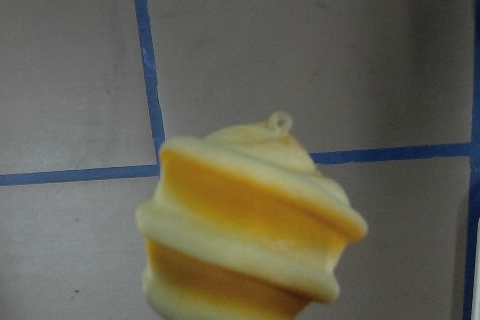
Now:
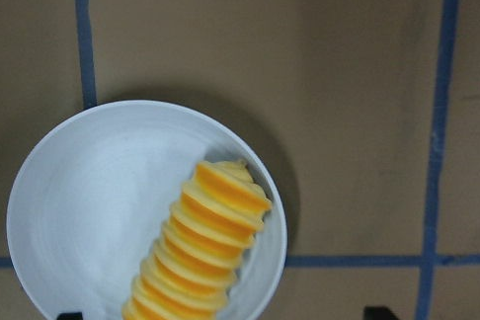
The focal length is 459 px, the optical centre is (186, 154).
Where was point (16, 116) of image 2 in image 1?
out of view
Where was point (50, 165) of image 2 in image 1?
out of view
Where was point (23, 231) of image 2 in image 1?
out of view
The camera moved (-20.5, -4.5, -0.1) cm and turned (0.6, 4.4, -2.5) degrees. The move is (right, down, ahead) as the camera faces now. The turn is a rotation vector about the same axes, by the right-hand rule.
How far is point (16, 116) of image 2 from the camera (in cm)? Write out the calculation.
In image 1: out of view, so can't triangulate
Depth by eye ≈ 37.1 cm
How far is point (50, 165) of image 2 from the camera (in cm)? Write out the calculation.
In image 1: out of view, so can't triangulate
Depth by eye ≈ 37.1 cm
